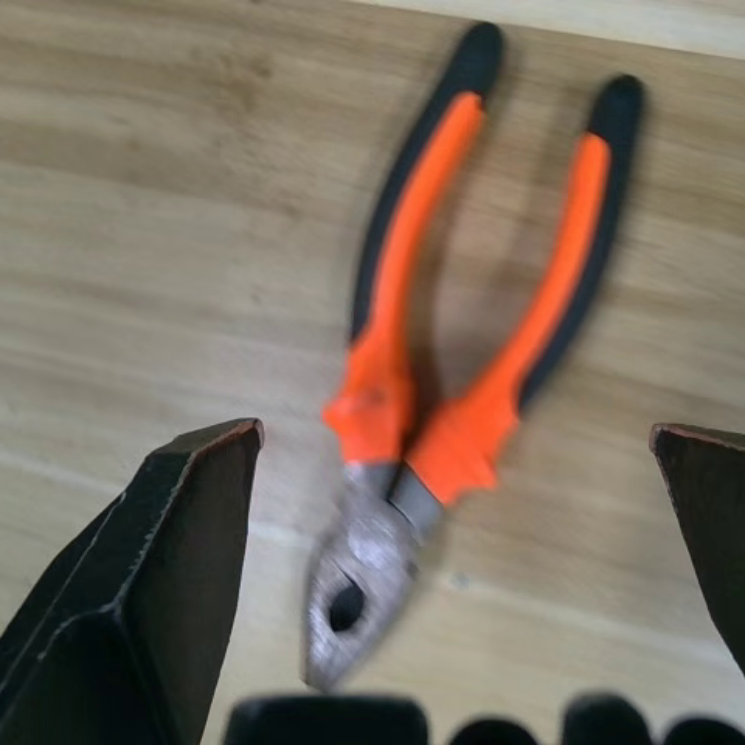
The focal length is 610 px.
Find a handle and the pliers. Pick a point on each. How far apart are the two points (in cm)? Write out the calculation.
Handle: pixel (368, 415), depth ~ 14.6 cm
Pliers: pixel (399, 495), depth ~ 14.8 cm
Difference across the image ~ 2.1 cm
Depth difference = 14.8 - 14.6 = 0.2 cm
Total distance = sqrt(difference across the image**2 + depth difference**2) = sqrt(2.1**2 + 0.2**2) = 2.1 cm
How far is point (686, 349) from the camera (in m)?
0.149
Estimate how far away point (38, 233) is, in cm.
17.1
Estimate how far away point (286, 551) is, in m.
0.160
